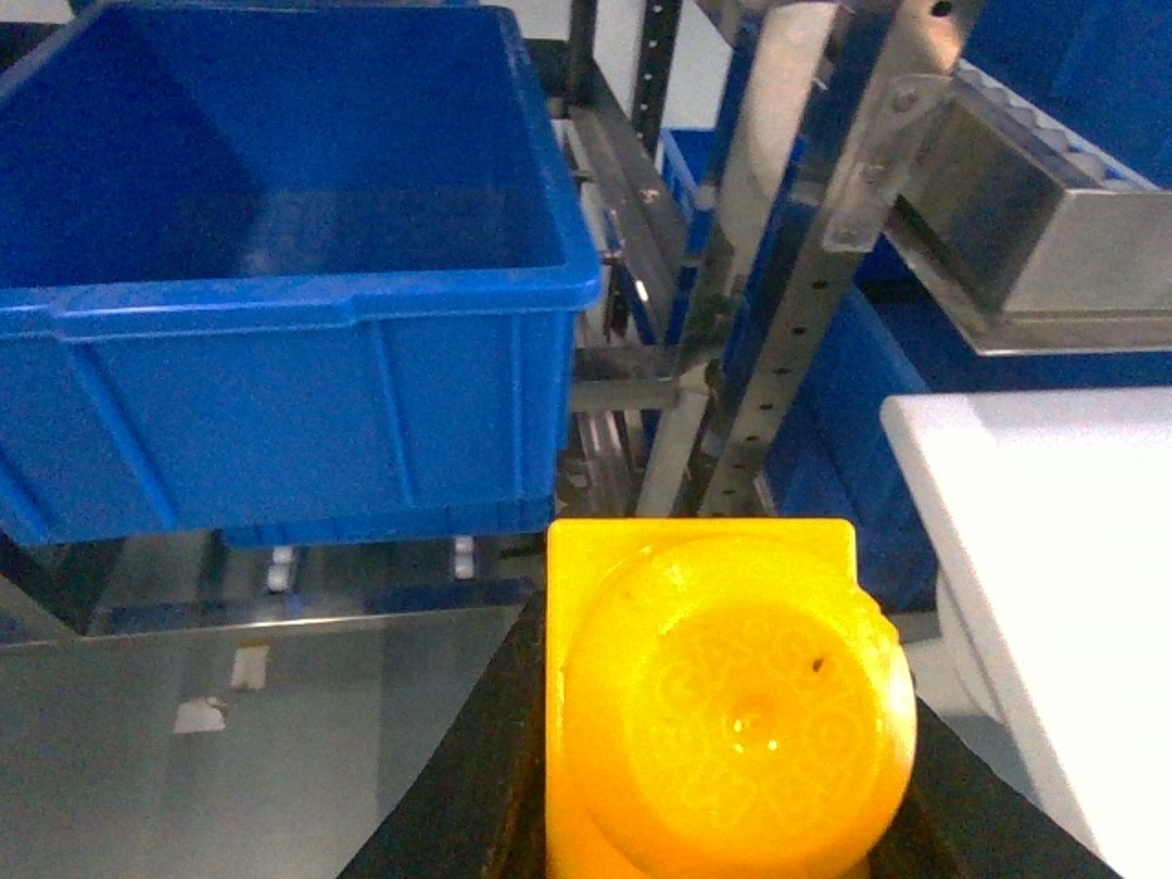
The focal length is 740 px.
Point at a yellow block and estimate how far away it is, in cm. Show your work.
Location: (724, 705)
Edge pixels: (546, 699), (914, 699)
Apparent span = 914 − 546 = 368 px
Real span ≈ 3.3 cm
Depth = focal length × real span / apparent span = 740 × 3.3 / 368 = 6.6 cm
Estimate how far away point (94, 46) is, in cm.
55.9
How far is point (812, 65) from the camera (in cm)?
44.2
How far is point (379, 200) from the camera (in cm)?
73.3
